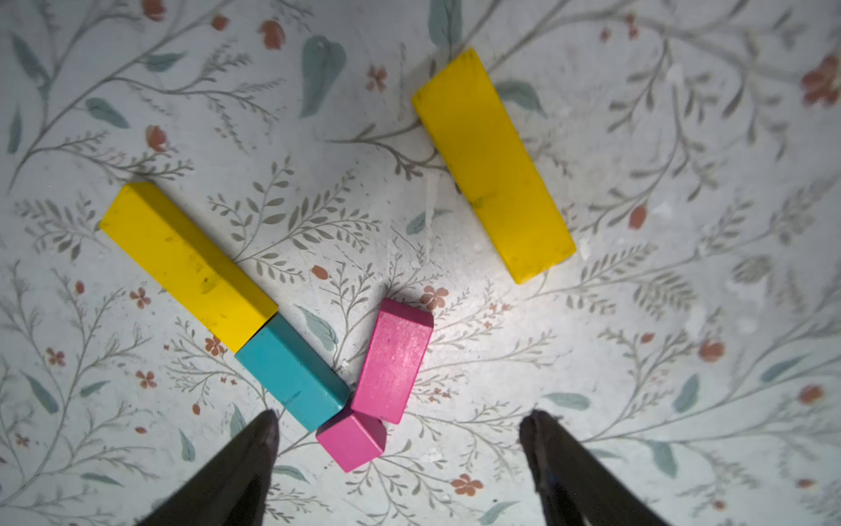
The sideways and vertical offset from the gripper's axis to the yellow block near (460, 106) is 19mm to the right and 86mm up.
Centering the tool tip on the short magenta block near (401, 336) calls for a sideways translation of 5mm to the left.
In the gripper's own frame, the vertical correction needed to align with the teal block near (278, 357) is 26mm down.
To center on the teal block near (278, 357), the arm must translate left.
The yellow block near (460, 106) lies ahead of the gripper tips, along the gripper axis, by 68mm.
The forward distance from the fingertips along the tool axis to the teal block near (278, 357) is 55mm.
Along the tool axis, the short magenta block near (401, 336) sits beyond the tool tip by 53mm.
